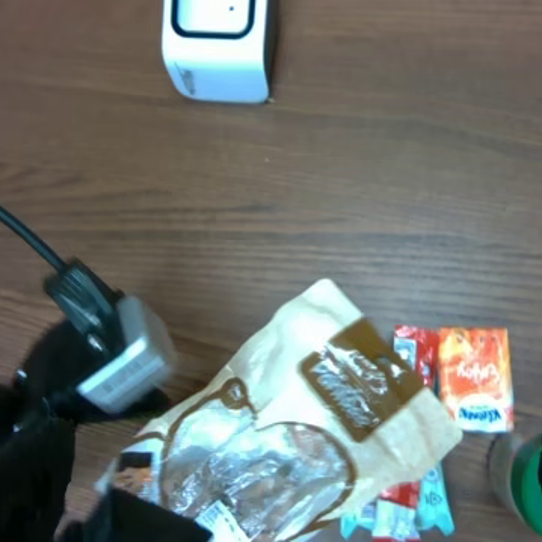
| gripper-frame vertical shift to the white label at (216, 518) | 241 millimetres down |
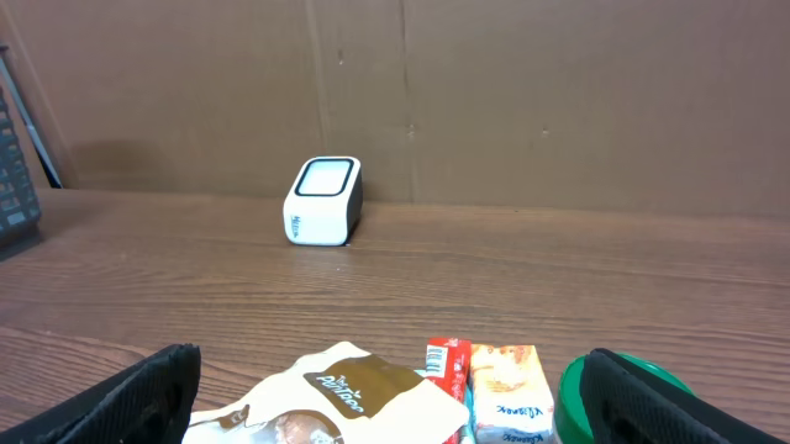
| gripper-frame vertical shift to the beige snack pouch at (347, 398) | 151 millimetres down |
